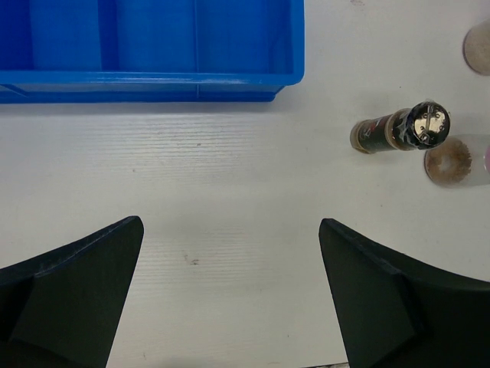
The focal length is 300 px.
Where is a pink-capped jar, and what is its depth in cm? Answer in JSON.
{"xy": [452, 161], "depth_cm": 37.0}
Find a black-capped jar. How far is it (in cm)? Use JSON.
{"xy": [406, 127], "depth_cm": 25.6}
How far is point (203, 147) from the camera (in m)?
0.33
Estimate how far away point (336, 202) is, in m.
0.35
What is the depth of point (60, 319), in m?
0.08
